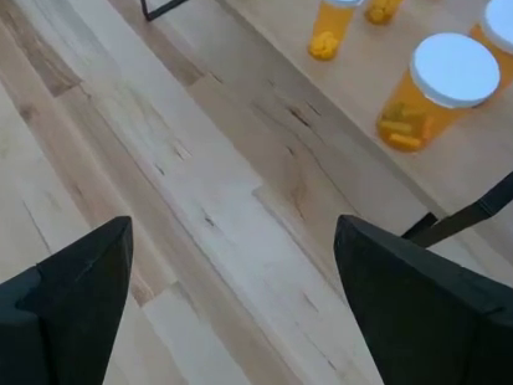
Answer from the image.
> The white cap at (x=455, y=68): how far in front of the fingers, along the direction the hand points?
4.9in
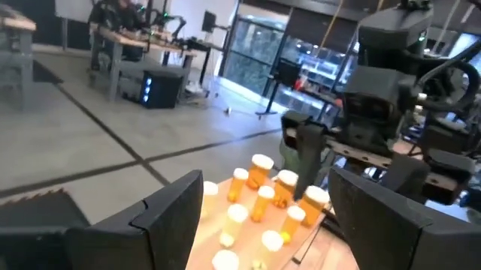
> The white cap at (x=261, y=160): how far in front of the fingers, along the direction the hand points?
14.4in
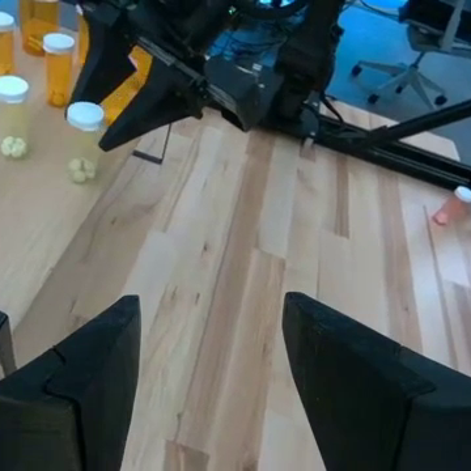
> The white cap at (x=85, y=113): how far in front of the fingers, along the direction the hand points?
8.9in
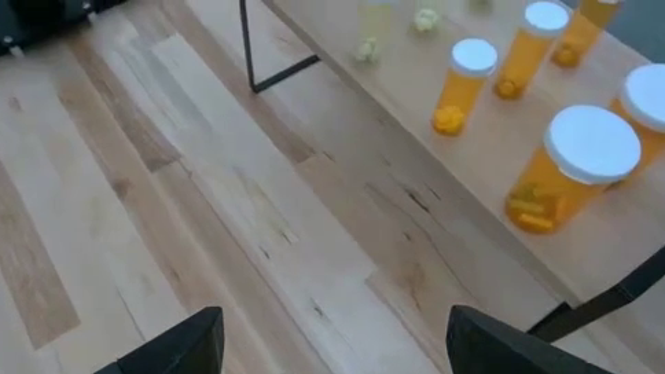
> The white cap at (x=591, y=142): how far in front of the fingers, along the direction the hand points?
5.2in
